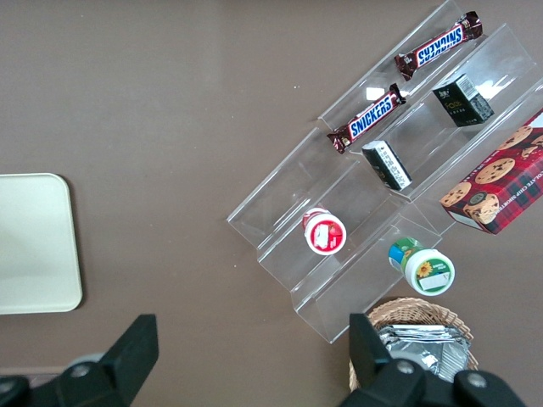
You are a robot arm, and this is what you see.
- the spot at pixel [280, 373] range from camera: 25 inches
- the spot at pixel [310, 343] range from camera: 25 inches
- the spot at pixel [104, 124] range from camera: 23 inches
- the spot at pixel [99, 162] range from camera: 23 inches
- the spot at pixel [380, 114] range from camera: 20 inches
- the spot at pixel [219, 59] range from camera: 22 inches
